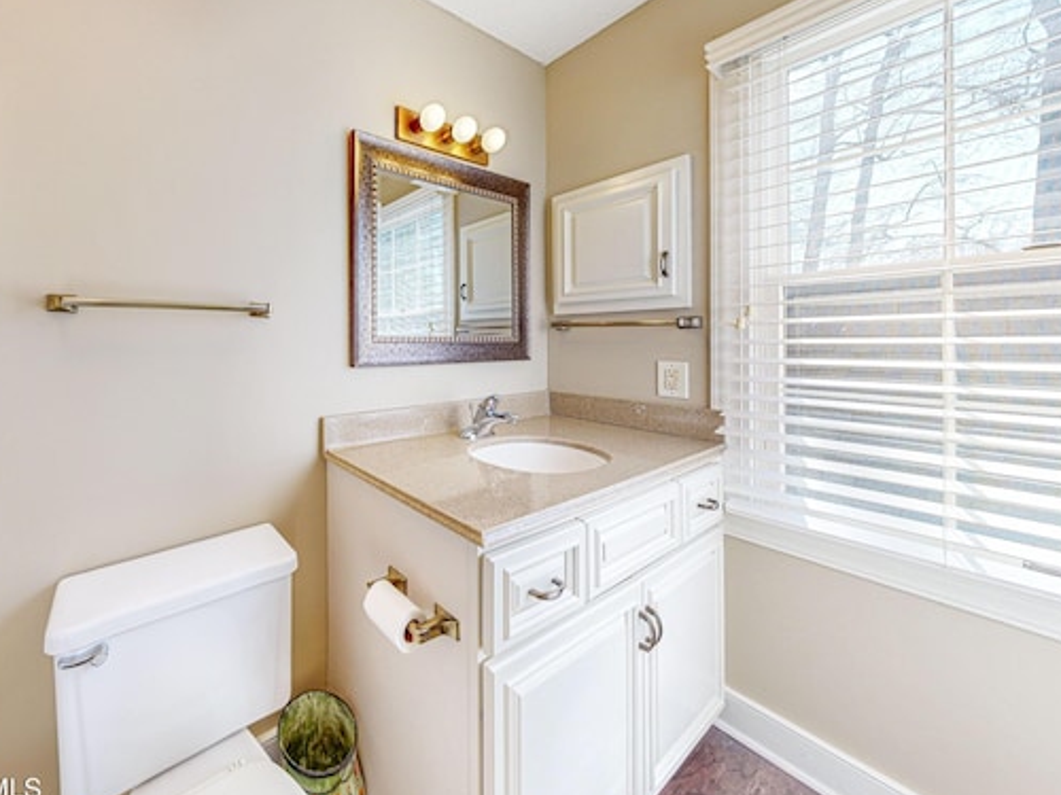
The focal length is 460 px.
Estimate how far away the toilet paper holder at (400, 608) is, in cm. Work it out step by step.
Opposite edges: (378, 577), (457, 641)
Real size ≈ 18.8 cm
Size in the image = √((457 - 378)² + (641 - 577)²) = 102 px
Depth = focal length · real size / size in the image = 460 · 18.8 / 102 = 84.8 cm
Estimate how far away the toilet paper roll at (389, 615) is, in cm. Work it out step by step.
Opposite edges: (362, 600), (411, 647)
Real size ≈ 12.9 cm
Size in the image = √((411 - 362)² + (647 - 600)²) = 68 px
Depth = focal length · real size / size in the image = 460 · 12.9 / 68 = 87.3 cm
